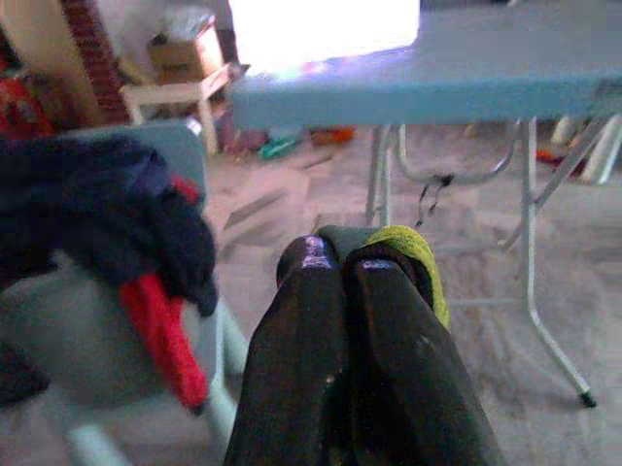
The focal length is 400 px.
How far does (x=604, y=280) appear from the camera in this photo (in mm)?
1177

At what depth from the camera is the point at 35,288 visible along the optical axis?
0.46 m

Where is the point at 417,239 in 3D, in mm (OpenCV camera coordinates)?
(22, 1, 84)

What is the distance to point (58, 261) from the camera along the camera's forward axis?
46.3 cm

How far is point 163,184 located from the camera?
54.4 centimetres

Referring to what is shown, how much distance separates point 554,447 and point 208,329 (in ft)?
2.44

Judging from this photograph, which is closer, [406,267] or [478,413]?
[478,413]

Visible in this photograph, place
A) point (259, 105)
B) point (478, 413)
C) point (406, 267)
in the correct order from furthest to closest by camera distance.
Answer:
point (259, 105)
point (406, 267)
point (478, 413)

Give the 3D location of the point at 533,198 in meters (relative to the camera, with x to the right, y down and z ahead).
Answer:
(0.498, -0.080, 0.895)

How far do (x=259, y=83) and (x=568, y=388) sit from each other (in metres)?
0.96

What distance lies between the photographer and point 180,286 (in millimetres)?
520

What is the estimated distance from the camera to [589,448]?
2.636ft

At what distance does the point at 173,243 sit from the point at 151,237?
27 millimetres

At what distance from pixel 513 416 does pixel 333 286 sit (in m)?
0.98

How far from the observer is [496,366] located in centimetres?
96.4

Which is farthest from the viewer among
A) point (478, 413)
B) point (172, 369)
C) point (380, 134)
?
point (380, 134)

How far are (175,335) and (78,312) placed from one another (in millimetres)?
125

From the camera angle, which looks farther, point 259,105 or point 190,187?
point 190,187

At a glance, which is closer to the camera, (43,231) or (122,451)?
(43,231)

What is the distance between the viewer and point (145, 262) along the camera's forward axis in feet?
1.58

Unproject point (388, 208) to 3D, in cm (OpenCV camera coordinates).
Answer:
(17.3, -6.0, 93.0)

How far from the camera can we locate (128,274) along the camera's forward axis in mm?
464

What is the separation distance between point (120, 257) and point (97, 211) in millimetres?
60
